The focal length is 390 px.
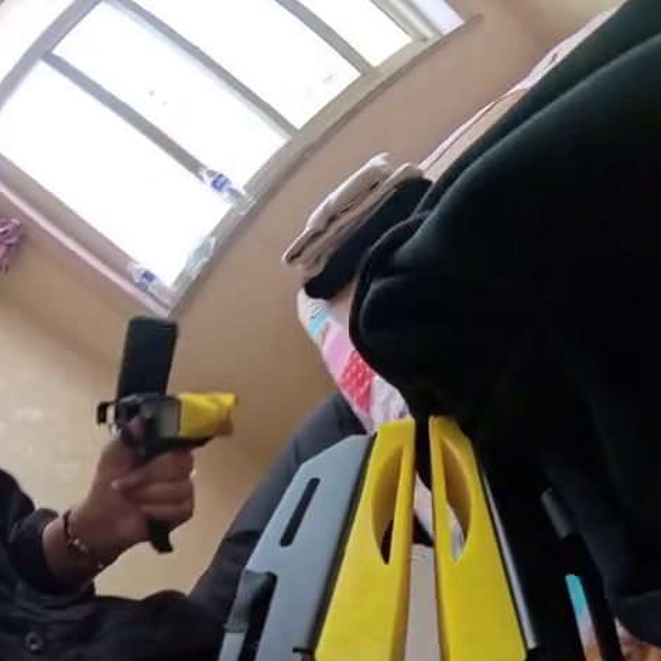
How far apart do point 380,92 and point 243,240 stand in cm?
97.5

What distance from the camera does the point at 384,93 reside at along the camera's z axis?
183.2 centimetres

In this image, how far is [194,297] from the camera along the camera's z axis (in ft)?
6.29

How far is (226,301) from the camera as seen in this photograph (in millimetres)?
1935

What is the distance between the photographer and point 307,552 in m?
0.07

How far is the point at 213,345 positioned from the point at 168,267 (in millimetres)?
465

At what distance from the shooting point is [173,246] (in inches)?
77.58

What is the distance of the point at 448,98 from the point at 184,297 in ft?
5.30

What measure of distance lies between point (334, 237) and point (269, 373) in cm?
114.7

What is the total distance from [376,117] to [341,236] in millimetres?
1211

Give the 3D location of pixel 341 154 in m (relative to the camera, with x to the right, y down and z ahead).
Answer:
(0.024, -0.846, 1.864)

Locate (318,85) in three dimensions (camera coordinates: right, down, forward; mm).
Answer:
(-114, -1302, 1963)

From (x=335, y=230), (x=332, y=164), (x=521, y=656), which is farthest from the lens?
(x=332, y=164)

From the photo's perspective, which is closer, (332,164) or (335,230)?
(335,230)

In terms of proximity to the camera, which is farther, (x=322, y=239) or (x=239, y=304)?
(x=239, y=304)

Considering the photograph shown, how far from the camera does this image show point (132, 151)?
1.88 m

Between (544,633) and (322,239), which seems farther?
(322,239)

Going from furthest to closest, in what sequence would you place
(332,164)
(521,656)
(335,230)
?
(332,164) > (335,230) > (521,656)

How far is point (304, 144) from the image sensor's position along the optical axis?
191.1 cm

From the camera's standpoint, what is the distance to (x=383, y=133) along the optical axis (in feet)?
6.09

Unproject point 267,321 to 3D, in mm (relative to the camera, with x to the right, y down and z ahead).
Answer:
(-305, -51, 1954)

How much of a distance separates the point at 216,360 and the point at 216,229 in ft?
2.08

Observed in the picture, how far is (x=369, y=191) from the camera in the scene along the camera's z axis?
0.96 meters
